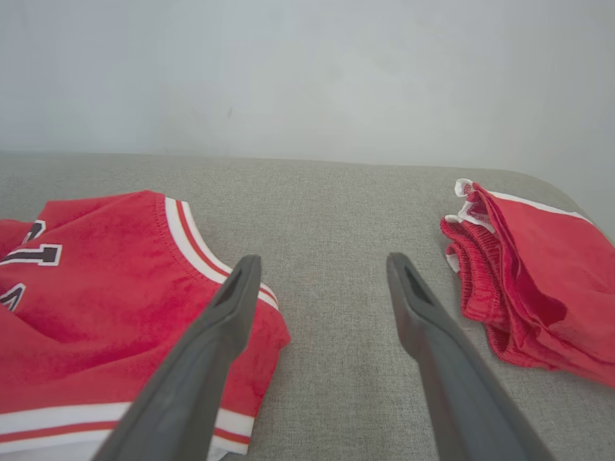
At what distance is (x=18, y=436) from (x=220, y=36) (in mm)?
481

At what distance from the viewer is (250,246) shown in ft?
0.861

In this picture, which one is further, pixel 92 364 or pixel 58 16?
pixel 58 16

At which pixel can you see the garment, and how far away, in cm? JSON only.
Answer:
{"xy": [83, 288], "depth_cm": 17.7}

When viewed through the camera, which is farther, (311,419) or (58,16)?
(58,16)

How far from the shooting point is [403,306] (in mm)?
87

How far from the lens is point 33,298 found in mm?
170

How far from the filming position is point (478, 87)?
46.6cm

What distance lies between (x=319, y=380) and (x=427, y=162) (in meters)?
0.464

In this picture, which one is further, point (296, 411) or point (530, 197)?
point (530, 197)

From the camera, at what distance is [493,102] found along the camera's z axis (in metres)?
0.476

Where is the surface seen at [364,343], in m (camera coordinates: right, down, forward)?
(0.037, 0.073, 0.197)

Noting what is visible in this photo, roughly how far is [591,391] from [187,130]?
58.8cm

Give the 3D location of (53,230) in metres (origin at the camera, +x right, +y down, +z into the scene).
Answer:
(-0.152, 0.000, 0.198)

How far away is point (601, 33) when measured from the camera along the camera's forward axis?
16.01 inches

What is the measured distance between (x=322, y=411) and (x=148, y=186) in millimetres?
279

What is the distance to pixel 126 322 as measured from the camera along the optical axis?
168 millimetres

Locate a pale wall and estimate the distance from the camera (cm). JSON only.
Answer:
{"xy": [334, 70], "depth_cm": 47.1}

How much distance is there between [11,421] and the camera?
0.454ft
